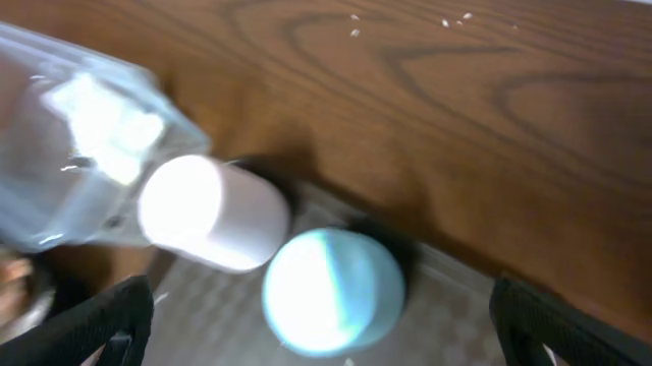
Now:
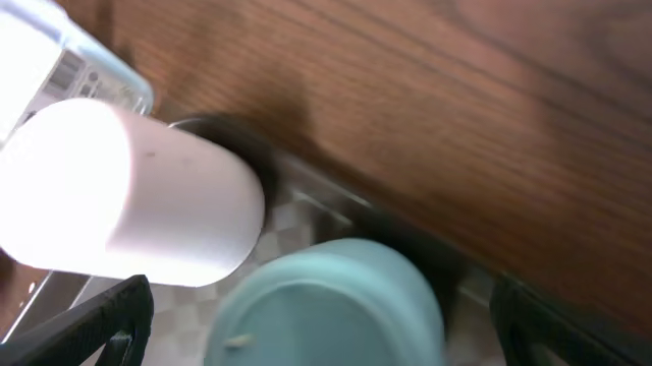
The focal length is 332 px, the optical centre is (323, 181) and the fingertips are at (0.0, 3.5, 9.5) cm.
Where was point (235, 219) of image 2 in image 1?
[270, 222]
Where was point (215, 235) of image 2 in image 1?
[261, 233]
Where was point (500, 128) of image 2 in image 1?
[442, 160]
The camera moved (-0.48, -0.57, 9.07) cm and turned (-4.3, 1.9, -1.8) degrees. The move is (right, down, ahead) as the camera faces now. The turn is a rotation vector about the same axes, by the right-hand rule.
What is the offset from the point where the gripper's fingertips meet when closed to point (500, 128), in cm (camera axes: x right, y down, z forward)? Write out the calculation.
Same point in image 1: (442, 160)
Lens distortion: small
With the camera's turn undone = (442, 160) rotated by (4.3, -1.9, 1.8) degrees = (431, 139)
Shift in x = 431 - 500 = -69 px
Pixels from centre = 431 - 323 = 108 px
Depth = (focal length * move right - pixels from centre * move ahead) / shift = (332 * (-0.48) - 108 * 9.07) / (-69) = (-159.36 - 979.56) / (-69) = -1138.92 / (-69) = 16.5 cm
Right of the camera = (x - centre x) * depth / focal length = (500 - 323) * 16.5 / 332 = 8.8 cm
Down from the camera = (y - centre y) * depth / focal length = (128 - 181) * 16.5 / 332 = -2.6 cm
From the fingertips = (right, down, depth) - fingertips = (8.8, -2.6, 16.5) - (0.0, 3.5, 9.5) = (8.8, -6.1, 7.0) cm
If I closed now, would that point be between the fingertips? no
